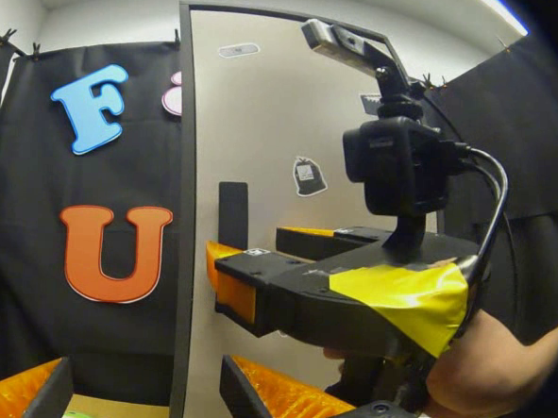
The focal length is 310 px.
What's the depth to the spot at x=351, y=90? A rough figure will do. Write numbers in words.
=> four hundred twenty-one millimetres
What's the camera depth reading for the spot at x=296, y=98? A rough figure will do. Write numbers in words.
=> three hundred eighty-one millimetres
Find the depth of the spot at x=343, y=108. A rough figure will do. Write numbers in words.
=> four hundred five millimetres
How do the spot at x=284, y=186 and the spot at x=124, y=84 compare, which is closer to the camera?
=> the spot at x=284, y=186
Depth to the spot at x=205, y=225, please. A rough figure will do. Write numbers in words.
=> three hundred seven millimetres
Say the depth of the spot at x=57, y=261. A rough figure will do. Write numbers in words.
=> five hundred ninety-four millimetres
